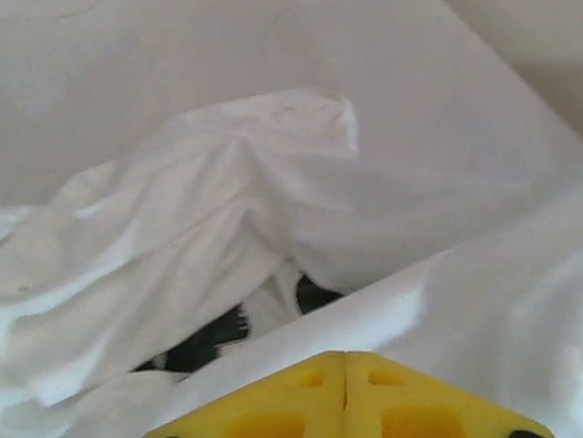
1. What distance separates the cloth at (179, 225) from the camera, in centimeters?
Maybe 34.3 cm.
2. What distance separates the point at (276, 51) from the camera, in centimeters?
Maybe 55.2 cm.
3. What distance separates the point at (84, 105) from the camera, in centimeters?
Maybe 44.5 cm.
